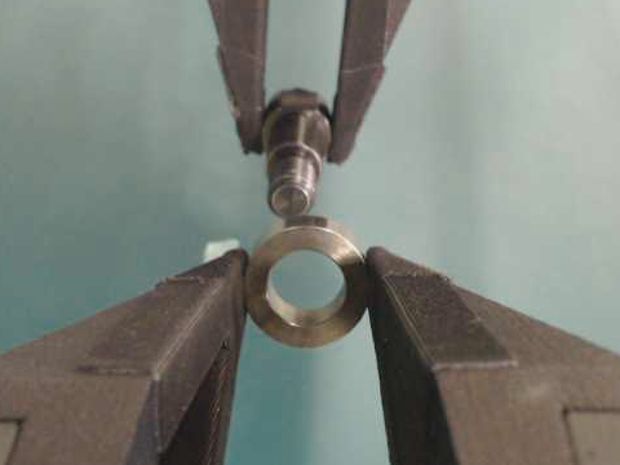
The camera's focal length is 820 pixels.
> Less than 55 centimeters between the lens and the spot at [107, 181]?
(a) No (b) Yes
b
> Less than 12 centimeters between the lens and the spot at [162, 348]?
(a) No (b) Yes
b
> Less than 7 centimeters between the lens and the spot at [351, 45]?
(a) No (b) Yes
a
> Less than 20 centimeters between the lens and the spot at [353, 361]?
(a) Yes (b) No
b
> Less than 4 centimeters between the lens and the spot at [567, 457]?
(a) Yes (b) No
b
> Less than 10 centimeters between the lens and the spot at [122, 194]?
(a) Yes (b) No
b
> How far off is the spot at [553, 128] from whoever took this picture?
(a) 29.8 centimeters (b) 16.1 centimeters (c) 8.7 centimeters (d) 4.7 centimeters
a
